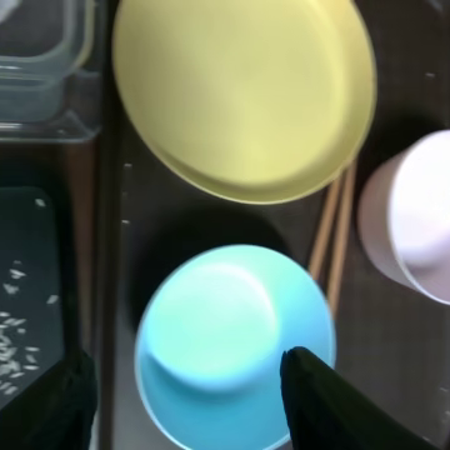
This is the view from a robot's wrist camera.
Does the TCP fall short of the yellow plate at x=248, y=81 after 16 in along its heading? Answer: no
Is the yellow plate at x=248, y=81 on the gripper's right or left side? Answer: To line up with the yellow plate at x=248, y=81, the gripper must shift right.
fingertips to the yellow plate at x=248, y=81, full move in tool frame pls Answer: The fingertips will meet the yellow plate at x=248, y=81 after a gripper-frame move of 1.7 in right, 1.5 in up and 9.0 in forward.
